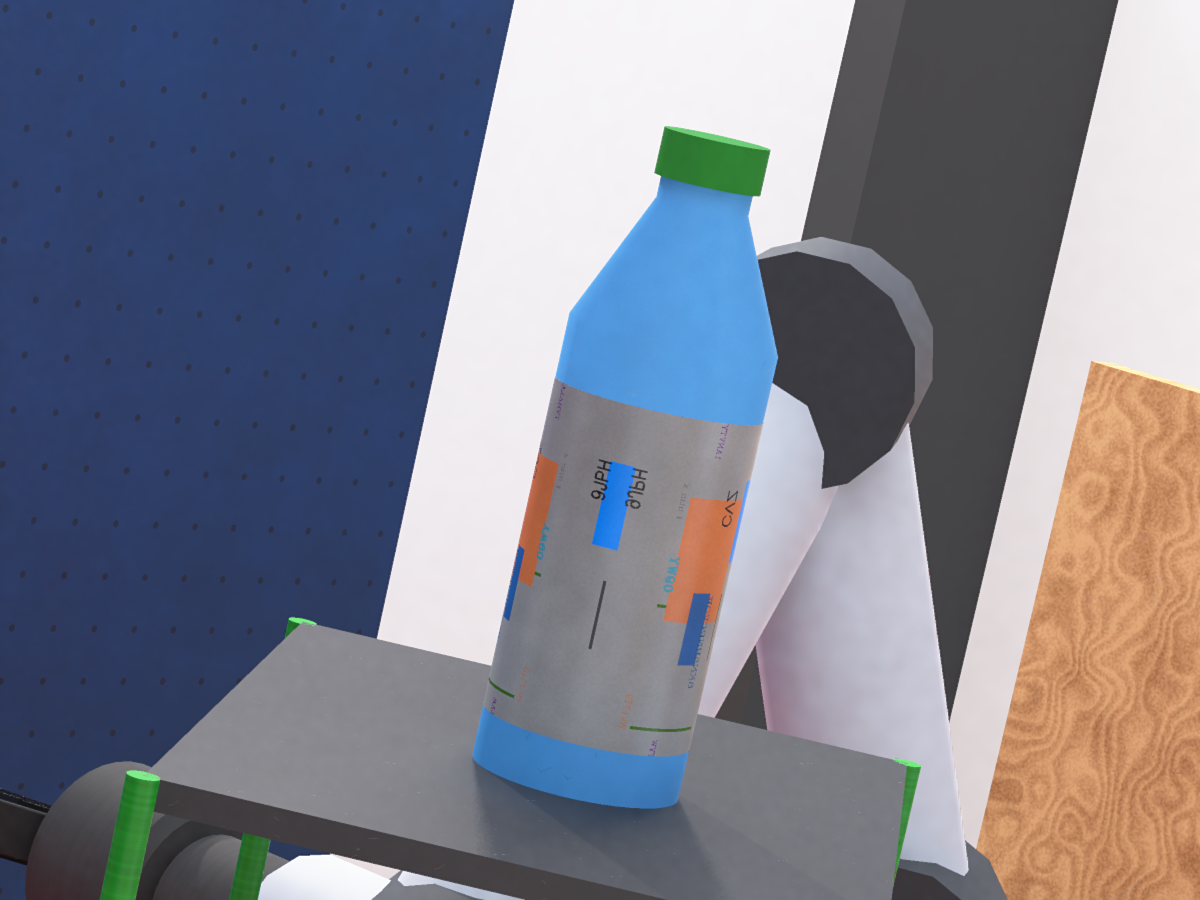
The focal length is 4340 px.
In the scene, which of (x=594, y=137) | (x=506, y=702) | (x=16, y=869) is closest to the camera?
(x=506, y=702)

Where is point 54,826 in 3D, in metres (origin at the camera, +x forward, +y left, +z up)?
(1.535, 0.193, -0.133)

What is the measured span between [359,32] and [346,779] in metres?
1.159

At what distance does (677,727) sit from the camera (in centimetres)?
119.6

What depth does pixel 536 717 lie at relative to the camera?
1.187m

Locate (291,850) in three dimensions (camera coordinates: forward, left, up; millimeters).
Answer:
(2386, 170, -220)

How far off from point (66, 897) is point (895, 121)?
9.936 ft

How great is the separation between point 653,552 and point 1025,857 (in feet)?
3.982

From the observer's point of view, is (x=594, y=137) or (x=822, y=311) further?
(x=594, y=137)

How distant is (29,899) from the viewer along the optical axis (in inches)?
60.65

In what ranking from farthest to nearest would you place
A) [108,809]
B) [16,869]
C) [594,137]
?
[594,137] → [16,869] → [108,809]

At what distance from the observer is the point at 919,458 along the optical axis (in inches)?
183.04

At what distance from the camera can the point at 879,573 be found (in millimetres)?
1564

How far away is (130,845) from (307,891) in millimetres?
369

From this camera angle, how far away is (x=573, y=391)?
118.4cm

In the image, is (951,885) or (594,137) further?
(594,137)

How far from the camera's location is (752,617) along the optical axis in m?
1.518

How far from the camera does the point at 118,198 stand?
2.171 m

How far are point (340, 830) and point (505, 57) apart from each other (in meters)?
4.034

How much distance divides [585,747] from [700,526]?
0.068 metres

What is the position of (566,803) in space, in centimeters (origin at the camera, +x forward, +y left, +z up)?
(117.9, 0.9, -9.6)

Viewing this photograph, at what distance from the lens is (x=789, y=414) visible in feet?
5.048

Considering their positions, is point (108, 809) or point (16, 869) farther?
point (16, 869)
